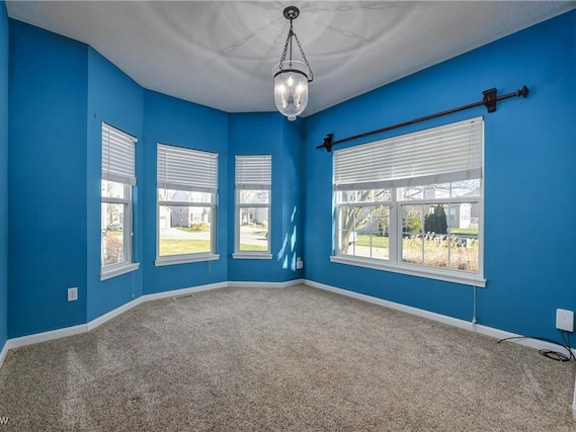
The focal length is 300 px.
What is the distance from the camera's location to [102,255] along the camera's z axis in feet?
10.4

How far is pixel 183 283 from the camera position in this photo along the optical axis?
14.0ft

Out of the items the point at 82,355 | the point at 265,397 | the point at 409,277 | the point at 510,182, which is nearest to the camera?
the point at 265,397

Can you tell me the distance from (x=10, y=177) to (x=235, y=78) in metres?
2.44

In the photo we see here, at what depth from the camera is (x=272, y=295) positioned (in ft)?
13.8

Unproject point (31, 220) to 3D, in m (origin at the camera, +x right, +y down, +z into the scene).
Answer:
(-2.27, 0.04, 2.59)

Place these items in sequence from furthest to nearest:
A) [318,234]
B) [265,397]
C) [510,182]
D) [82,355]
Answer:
1. [318,234]
2. [510,182]
3. [82,355]
4. [265,397]

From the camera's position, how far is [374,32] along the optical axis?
2.76 meters

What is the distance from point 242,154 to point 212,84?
1200 millimetres

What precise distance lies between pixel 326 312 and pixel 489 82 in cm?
288

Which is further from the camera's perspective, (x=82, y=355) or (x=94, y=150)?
(x=94, y=150)

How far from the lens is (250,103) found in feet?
14.3

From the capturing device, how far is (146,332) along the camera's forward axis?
2878mm

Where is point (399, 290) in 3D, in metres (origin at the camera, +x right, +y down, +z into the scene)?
(1.33, 0.90, 3.70)

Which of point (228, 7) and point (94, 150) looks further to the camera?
point (94, 150)

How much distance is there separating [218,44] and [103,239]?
2.35 m

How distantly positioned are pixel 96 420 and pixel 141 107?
11.3 feet

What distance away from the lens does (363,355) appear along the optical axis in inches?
98.1

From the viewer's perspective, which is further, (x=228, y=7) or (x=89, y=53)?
(x=89, y=53)

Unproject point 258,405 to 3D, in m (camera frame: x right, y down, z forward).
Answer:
(-0.18, 1.14, 1.82)

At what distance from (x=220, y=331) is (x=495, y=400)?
2.19 meters

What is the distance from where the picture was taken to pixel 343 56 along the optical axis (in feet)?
10.3

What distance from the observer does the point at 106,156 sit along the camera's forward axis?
126 inches
